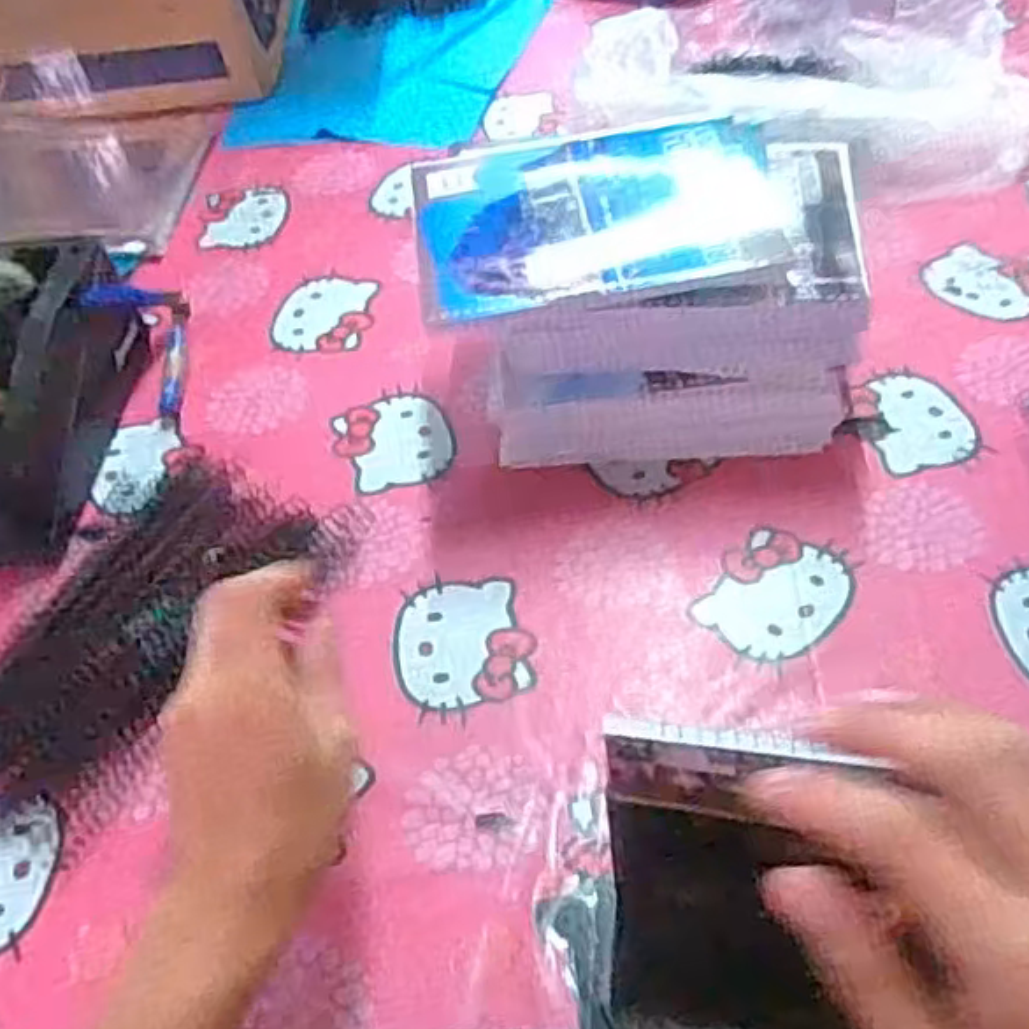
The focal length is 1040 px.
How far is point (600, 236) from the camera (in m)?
0.582
